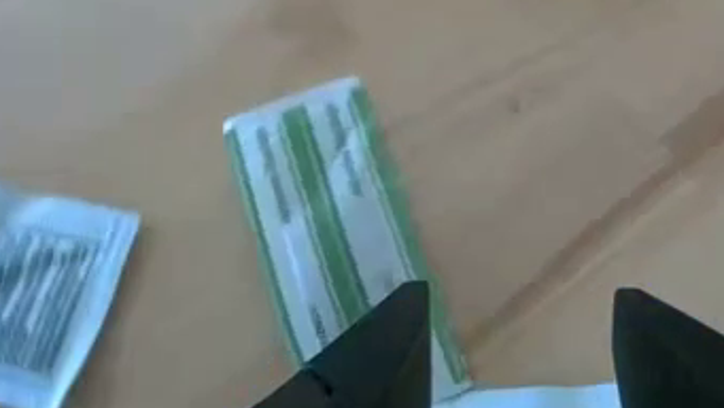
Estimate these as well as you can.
How far does the camera sit from point <5, 236>? Roughly is fine.
Answer:
Looks like 197 millimetres.
I want to know how far point <47, 226> is from the camera. Roughly is fine.
Answer:
That's 196 millimetres.
what depth is point <88, 96> at
Roughly is fine.
Answer:
It's roughly 207 millimetres from the lens.
Camera-to-point <644, 15> range? Roughly is fine.
Answer:
I'd estimate 184 millimetres.
So how far is point <5, 236> from point <190, 117>? Roughly is fine.
Answer:
Straight line: 56 millimetres.
From the viewpoint of this shot, is point <190, 117> under 400 millimetres away?
Answer:
yes
Can you measure point <102, 11> to point <47, 226>? Roughly is fine.
Answer:
That's roughly 65 millimetres.
